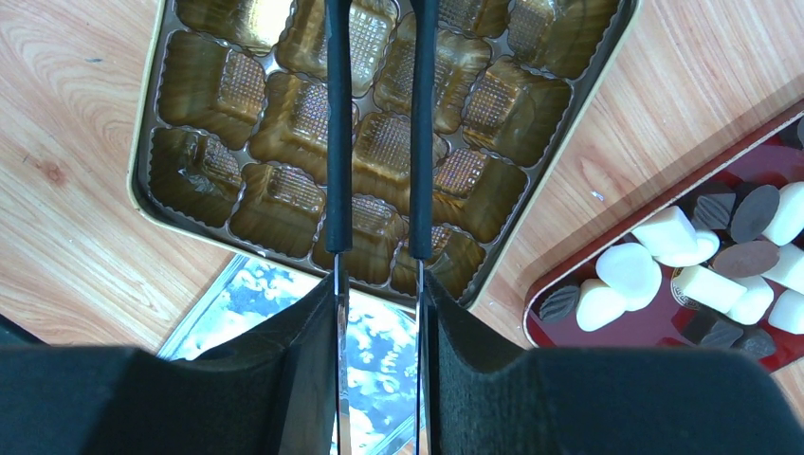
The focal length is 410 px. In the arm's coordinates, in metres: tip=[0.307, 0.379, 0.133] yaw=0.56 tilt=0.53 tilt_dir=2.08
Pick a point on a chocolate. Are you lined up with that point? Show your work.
Chocolate: at (758, 196)
Going straight down, the gripper lands at: (383, 207)
Error right in the image ≈ 0.218 m
Error up in the image ≈ 0.006 m
Image right, in the arm's axes = (cos(yaw), sin(yaw)) = (cos(0.56), sin(0.56)) = (0.847, 0.531)
Image up, in the arm's axes = (-sin(yaw), cos(yaw)) = (-0.531, 0.847)
Move = error right * image right + error up * image up = 0.218 * (0.847, 0.531) + 0.006 * (-0.531, 0.847) = (0.181, 0.121) m
Goal = tip + move = (0.307, 0.379) + (0.181, 0.121) = (0.488, 0.500) m
Distance to move = sqrt(0.181^2 + 0.121^2) = 0.218 m
Lined up (within 0.02 m)? 0.218 >= 0.02, so no
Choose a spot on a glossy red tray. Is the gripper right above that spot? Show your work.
Glossy red tray: at (769, 163)
Going straight down, the gripper lands at: (383, 207)
Error right in the image ≈ 0.225 m
Error up in the image ≈ 0.024 m
Image right, in the arm's axes = (cos(yaw), sin(yaw)) = (cos(0.56), sin(0.56)) = (0.847, 0.531)
Image up, in the arm's axes = (-sin(yaw), cos(yaw)) = (-0.531, 0.847)
Move = error right * image right + error up * image up = 0.225 * (0.847, 0.531) + 0.024 * (-0.531, 0.847) = (0.178, 0.140) m
Goal = tip + move = (0.307, 0.379) + (0.178, 0.140) = (0.485, 0.519) m
Distance to move = sqrt(0.178^2 + 0.140^2) = 0.226 m
Lined up (within 0.02 m)? 0.226 >= 0.02, so no
